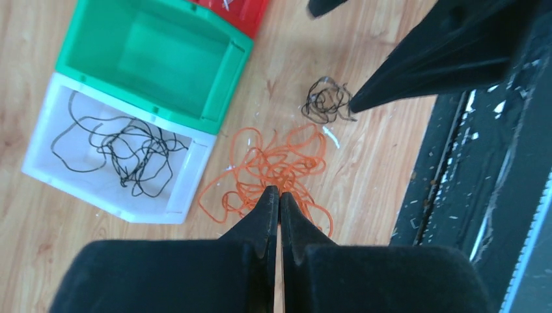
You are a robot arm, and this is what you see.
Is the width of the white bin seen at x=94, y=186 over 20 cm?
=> No.
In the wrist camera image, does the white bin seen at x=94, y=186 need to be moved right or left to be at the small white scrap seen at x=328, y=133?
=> right
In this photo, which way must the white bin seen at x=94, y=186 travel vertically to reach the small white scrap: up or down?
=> up
